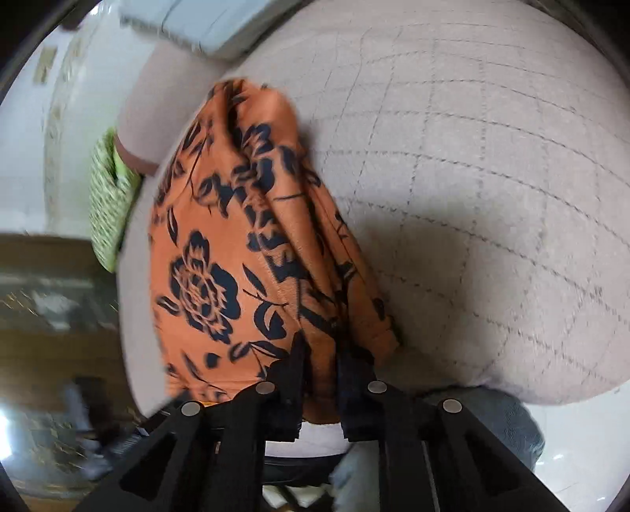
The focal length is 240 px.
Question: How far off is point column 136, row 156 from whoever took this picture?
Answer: 60.0 cm

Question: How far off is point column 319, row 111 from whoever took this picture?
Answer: 19.3 cm

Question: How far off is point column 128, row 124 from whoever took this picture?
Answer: 50.2 cm

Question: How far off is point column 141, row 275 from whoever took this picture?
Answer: 56.1 cm

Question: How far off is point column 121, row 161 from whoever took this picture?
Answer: 60.8 cm

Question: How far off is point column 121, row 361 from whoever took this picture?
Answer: 106.3 cm

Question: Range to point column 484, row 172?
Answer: 11.0 cm

